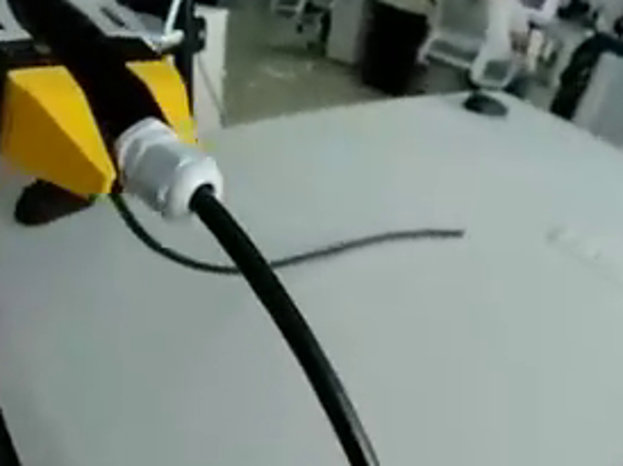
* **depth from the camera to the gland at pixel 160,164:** 4.5 inches
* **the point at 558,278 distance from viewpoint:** 18.2 inches
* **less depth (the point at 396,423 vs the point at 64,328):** the point at 396,423
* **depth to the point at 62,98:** 4.7 inches
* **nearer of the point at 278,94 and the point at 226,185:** the point at 226,185
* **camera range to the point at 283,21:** 188.7 inches
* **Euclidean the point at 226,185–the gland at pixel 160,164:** 17.6 inches
